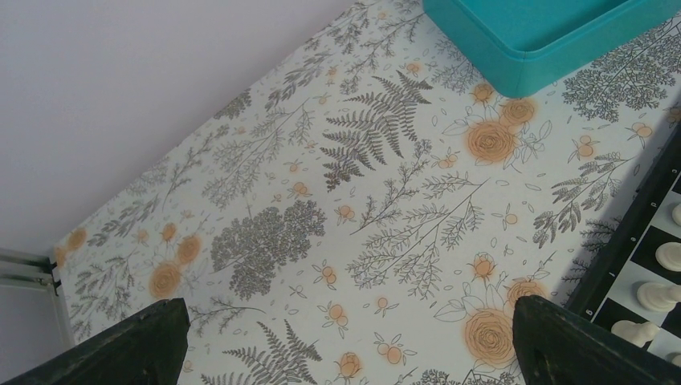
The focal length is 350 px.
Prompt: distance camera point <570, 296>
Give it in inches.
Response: 10 in

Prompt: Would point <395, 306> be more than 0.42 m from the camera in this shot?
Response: No

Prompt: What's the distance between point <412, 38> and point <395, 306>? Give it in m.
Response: 0.30 m

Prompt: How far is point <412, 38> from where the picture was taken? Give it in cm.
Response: 40 cm

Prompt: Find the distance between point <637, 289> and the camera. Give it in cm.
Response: 24 cm

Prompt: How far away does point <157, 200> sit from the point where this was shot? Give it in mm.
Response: 420 mm

